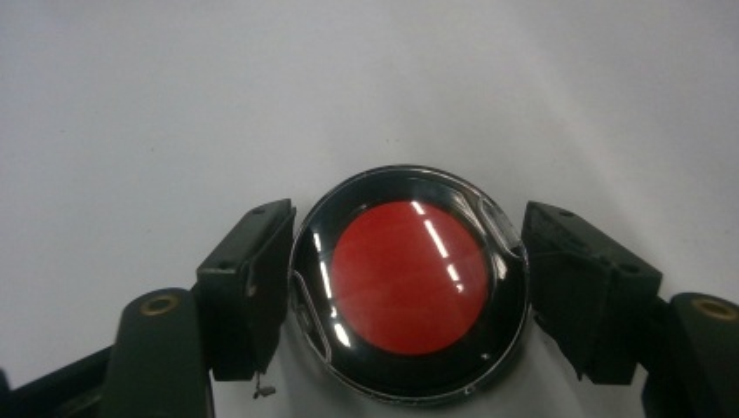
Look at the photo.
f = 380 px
**From this vantage point, how far off is pixel [94, 326]? No need to be exact.**
10 cm

**From this vantage point, how far off is pixel [223, 208]? No need to be exact.**
11 cm

**From this vantage point, how far off is the disc at pixel [410, 281]? No need to be exact.**
10 cm

**From this vantage point, how far off is pixel [488, 169]? No need to be exact.**
12 cm

**From this vantage point, how far off is pixel [671, 51]? No need to be exact.**
14 cm

